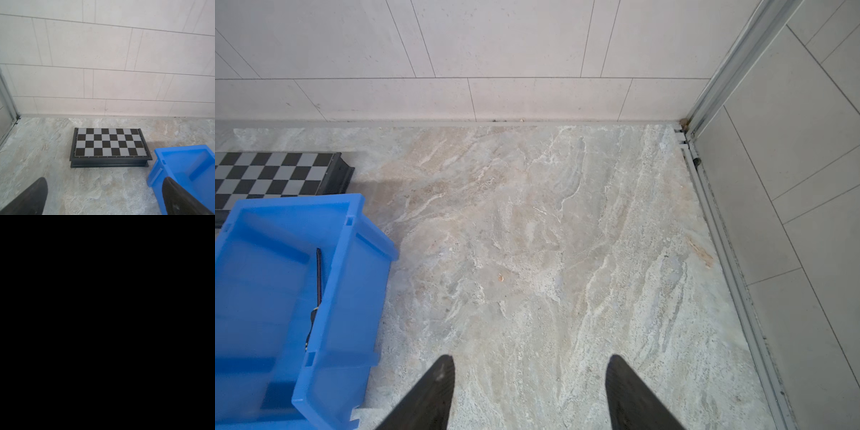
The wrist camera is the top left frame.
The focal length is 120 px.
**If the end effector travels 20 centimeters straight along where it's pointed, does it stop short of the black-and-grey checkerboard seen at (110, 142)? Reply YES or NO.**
YES

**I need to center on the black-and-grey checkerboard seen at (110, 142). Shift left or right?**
right

